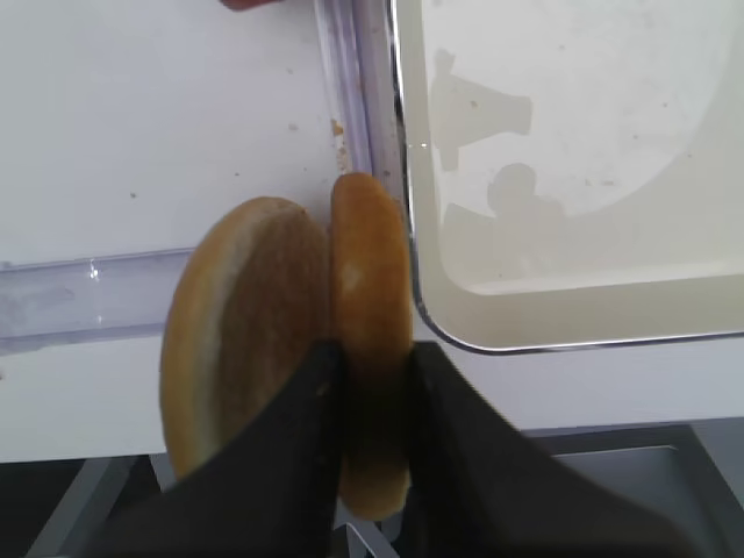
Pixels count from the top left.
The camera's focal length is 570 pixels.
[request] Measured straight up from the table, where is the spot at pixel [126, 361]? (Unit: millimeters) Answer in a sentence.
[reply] Its height is 0 mm.
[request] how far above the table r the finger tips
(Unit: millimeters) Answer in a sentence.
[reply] I'd estimate 95 mm.
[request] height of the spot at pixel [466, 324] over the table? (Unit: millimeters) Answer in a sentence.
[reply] Its height is 17 mm.
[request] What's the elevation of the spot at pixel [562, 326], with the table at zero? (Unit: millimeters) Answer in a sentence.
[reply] It's 19 mm up.
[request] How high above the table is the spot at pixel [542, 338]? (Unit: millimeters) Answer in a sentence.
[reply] Its height is 24 mm.
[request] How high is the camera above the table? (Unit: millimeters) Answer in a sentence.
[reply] It's 191 mm up.
